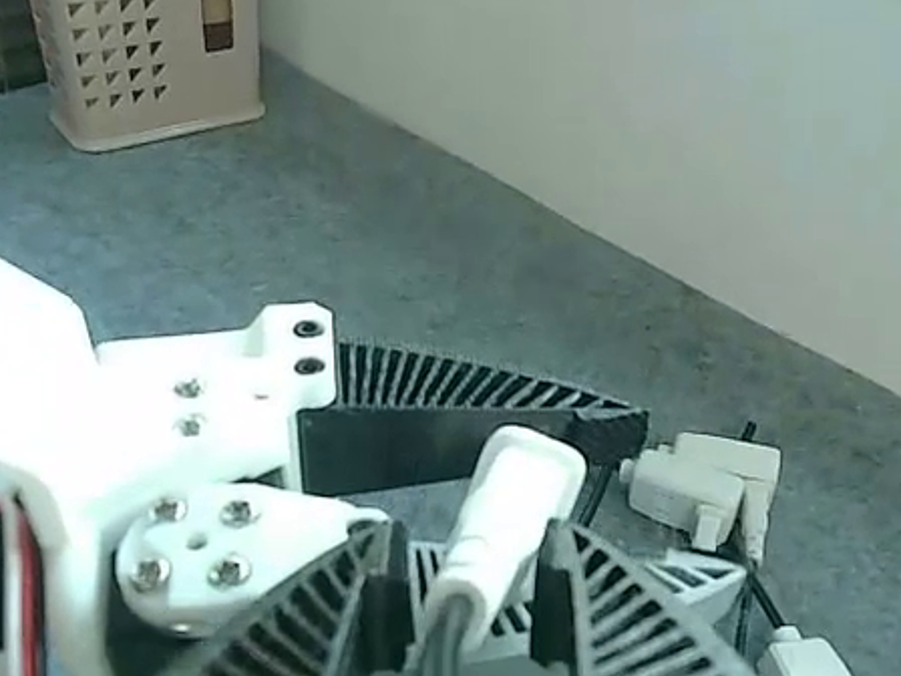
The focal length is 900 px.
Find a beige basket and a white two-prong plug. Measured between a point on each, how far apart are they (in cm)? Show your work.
Beige basket: at (147, 7), depth ≈ 61.8 cm
White two-prong plug: at (499, 489), depth ≈ 14.2 cm
Difference in the image plane ≈ 34.9 cm
Depth difference = 61.8 - 14.2 = 47.6 cm
Straight-line distance = sqrt(difference in the image plane^2 + depth difference^2) = sqrt(34.9^2 + 47.6^2) = 59.0 cm
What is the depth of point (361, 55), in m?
0.720
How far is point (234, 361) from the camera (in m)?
0.160
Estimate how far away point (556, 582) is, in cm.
11.3
